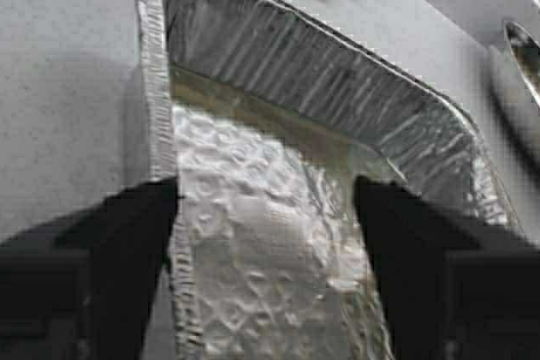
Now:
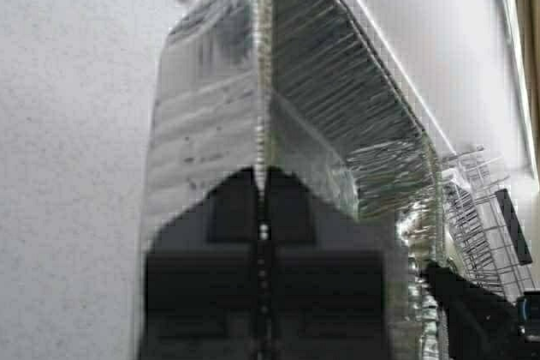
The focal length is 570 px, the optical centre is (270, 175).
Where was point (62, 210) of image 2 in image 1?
[208, 189]
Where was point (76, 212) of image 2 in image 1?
[223, 192]
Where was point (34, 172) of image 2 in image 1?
[180, 153]
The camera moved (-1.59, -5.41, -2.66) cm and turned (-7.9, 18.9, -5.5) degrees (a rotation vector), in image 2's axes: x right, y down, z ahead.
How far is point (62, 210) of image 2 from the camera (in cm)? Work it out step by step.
Same point in image 1: (208, 189)
Lens distortion: small
Corrected for the turn = (208, 189) rotated by (7.9, -18.9, 5.5) degrees = (4, 91)
Parallax in y = 91 - 210 = -119 px
Pixels from centre = 91 - 175 = -84 px
Depth = (focal length * move down - pixels from centre * move ahead) / parallax = (570 * (-5.41) - (-84) * (-2.66)) / (-119) = (-3083.7 - 223.44) / (-119) = -3307.14 / (-119) = 27.8 cm
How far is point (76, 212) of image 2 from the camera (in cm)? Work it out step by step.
Same point in image 1: (223, 192)
Lens distortion: small
Corrected for the turn = (223, 192) rotated by (7.9, -18.9, 5.5) degrees = (22, 96)
Parallax in y = 96 - 212 = -116 px
Pixels from centre = 96 - 175 = -79 px
Depth = (focal length * move down - pixels from centre * move ahead) / parallax = (570 * (-5.41) - (-79) * (-2.66)) / (-116) = (-3083.7 - 210.14) / (-116) = -3293.84 / (-116) = 28.4 cm
